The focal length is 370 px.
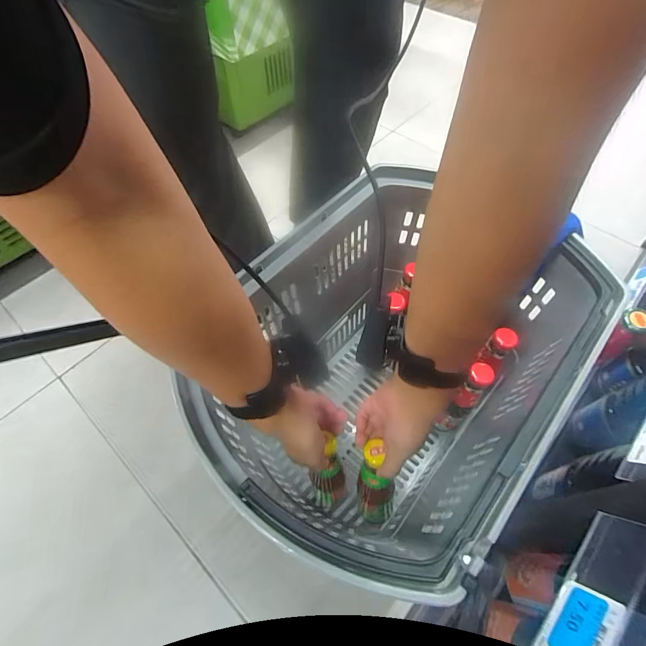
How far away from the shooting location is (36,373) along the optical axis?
81.6cm

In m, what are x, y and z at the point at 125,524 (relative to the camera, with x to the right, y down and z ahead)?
(-0.366, 0.373, 0.689)

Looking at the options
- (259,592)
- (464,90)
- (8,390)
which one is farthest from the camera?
(8,390)

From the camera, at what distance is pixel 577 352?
1.238 ft

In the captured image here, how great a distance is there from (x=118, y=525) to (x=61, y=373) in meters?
0.354

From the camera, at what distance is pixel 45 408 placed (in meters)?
0.789

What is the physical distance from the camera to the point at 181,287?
23.6 centimetres

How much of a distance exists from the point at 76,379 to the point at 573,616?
0.916 meters

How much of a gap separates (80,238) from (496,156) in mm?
231

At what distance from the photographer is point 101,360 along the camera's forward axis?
2.846 ft

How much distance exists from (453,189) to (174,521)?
0.711 m

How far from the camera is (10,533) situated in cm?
67.4

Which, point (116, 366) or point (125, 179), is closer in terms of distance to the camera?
point (125, 179)

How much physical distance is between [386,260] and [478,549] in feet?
1.505

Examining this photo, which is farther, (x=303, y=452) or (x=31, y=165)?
(x=303, y=452)

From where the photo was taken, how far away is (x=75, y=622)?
0.609 meters

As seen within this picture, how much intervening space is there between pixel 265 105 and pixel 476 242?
1.213m

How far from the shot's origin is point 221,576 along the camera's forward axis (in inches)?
24.04

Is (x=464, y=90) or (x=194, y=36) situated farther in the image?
(x=194, y=36)

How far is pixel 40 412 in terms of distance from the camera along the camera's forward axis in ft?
2.578

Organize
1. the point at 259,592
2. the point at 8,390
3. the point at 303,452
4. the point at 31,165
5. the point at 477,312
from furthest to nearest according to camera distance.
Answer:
the point at 8,390, the point at 259,592, the point at 303,452, the point at 477,312, the point at 31,165

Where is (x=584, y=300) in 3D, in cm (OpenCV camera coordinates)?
(30.6, -2.7, 43.5)

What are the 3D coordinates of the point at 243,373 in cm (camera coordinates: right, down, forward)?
(-6.3, 4.0, 29.5)
